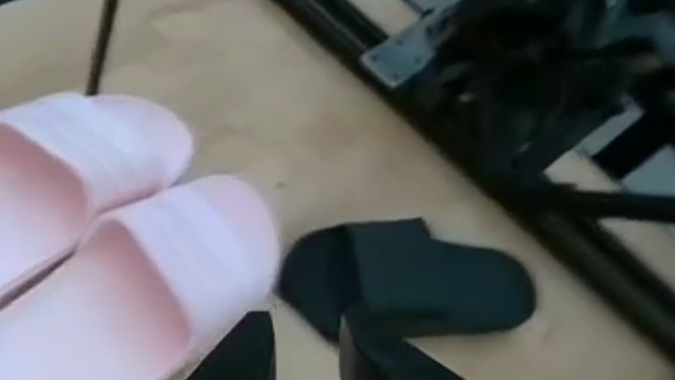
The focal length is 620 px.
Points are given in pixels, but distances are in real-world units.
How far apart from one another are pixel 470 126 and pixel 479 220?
10.0cm

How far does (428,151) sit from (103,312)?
1.395ft

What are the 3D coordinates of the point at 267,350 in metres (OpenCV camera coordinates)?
(-0.010, 0.023, 0.087)

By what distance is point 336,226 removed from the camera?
0.521m

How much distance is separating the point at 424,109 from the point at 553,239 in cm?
18.7

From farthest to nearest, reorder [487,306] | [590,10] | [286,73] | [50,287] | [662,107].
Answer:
1. [662,107]
2. [286,73]
3. [487,306]
4. [590,10]
5. [50,287]

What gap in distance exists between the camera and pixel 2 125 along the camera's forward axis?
0.337 m

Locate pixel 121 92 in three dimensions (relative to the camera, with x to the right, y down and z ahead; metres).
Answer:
(-0.190, -0.085, 0.526)

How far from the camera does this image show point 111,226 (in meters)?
0.336

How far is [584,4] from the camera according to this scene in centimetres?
43.2

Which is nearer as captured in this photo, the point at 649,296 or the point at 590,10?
the point at 590,10

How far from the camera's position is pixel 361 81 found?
694 millimetres

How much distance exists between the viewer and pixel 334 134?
62.3cm

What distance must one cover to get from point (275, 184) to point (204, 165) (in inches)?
2.58

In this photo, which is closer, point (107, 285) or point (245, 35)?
point (107, 285)

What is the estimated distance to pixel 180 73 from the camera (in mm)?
574

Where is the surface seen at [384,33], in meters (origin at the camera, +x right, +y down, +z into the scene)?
(0.050, -0.179, 0.739)

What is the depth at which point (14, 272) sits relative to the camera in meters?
0.315

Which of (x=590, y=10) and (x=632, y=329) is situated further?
(x=632, y=329)

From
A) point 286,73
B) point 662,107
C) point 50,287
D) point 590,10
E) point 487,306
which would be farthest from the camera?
point 662,107

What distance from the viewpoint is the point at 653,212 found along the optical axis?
1.988 ft

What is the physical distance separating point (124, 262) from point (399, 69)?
1.441ft

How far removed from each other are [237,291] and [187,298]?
3.8cm
